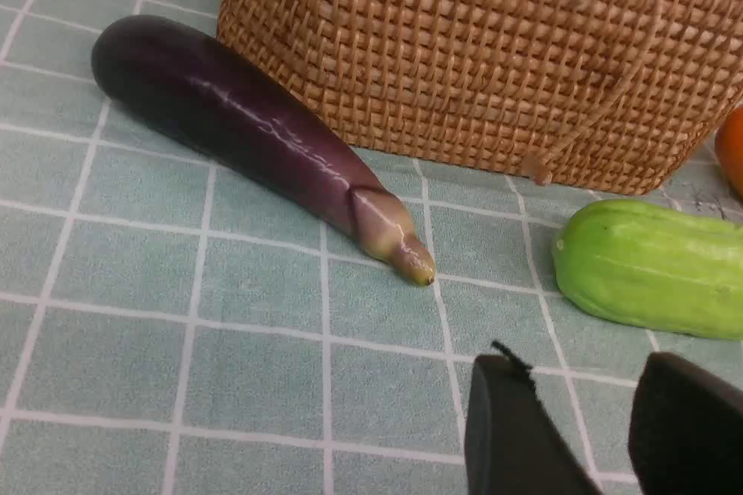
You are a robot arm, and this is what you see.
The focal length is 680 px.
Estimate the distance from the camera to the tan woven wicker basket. about 28.6 cm
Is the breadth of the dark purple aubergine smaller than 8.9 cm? yes
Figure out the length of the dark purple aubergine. about 15.0 cm
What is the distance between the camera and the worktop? about 21.3 cm
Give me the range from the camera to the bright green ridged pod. about 26.7 cm
